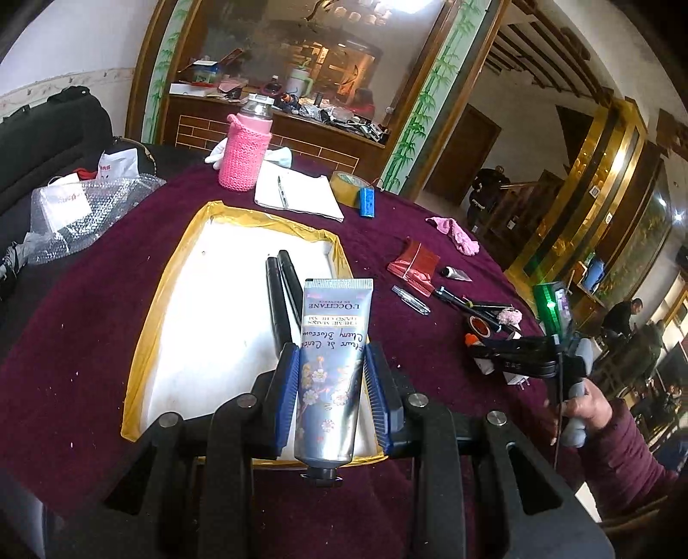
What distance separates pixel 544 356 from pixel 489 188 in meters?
3.236

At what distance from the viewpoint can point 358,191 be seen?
0.563m

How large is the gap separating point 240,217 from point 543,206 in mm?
3945

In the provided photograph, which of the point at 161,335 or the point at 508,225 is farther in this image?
the point at 508,225

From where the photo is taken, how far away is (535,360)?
0.212 meters

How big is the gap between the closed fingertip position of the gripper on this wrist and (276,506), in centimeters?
12.7

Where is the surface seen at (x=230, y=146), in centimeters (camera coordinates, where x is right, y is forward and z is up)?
(-17.6, 39.6, 23.7)

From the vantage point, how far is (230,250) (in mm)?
314

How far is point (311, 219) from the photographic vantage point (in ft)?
1.530

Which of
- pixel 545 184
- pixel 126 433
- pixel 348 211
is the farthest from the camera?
pixel 545 184

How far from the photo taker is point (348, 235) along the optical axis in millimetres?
473

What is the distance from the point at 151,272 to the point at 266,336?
0.493 feet

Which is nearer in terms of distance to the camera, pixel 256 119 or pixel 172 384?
pixel 172 384

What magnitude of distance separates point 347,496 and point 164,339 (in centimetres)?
19.9

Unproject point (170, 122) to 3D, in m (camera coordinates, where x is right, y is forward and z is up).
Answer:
(-0.846, 1.018, 0.843)

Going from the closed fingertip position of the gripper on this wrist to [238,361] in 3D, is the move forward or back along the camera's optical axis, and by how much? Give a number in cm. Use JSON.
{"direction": "forward", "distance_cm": 8.2}

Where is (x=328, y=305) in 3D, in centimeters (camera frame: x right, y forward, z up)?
(-0.1, 12.3, -1.1)

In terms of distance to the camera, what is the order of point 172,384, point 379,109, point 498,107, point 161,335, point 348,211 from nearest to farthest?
point 172,384 < point 161,335 < point 348,211 < point 379,109 < point 498,107

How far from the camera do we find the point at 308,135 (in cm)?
112.2

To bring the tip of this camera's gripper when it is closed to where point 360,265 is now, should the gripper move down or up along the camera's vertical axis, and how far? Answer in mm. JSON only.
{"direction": "up", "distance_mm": 61}

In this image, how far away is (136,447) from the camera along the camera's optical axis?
51 millimetres

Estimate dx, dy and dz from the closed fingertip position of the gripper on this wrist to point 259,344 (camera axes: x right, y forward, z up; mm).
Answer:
(-66, 103, -23)

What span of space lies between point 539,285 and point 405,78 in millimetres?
1436

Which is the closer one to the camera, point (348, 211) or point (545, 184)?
point (348, 211)

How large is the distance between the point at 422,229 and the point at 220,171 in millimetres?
509

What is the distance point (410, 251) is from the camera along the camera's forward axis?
1.540 ft

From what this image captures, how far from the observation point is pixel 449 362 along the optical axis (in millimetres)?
316
